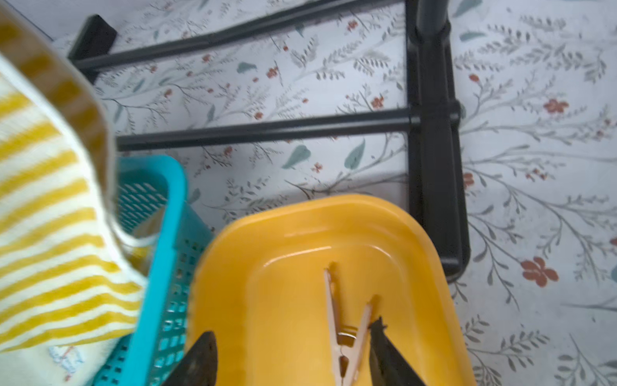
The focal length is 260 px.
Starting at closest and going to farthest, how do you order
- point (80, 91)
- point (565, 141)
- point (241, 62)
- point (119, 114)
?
point (80, 91)
point (565, 141)
point (241, 62)
point (119, 114)

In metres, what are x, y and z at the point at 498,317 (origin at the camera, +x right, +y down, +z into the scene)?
(0.129, 0.079, 0.185)

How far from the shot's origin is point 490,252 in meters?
0.201

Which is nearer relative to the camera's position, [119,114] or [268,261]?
[268,261]

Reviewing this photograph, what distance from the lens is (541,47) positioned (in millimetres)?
250

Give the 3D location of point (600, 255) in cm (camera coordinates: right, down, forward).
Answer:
(19.4, 4.0, 18.6)

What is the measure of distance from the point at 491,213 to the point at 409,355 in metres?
0.118

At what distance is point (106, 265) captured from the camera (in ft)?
0.532

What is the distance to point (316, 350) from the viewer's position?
0.676 ft

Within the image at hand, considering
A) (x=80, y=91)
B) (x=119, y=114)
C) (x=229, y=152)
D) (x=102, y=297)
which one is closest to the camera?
(x=80, y=91)

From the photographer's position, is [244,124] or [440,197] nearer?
[440,197]

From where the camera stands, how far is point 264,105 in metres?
0.322

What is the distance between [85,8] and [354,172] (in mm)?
719

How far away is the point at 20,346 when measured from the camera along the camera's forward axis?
0.201 meters

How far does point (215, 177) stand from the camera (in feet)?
0.996

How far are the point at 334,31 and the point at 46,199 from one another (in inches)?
12.67

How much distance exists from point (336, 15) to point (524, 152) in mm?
256

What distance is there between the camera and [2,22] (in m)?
0.113

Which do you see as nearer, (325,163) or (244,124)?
(325,163)

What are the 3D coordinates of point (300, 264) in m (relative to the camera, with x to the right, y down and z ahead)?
(-0.007, 0.059, 0.232)

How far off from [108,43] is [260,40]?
13.88 inches

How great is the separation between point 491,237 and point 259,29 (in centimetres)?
35.0

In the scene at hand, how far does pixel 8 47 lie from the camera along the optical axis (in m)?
0.114
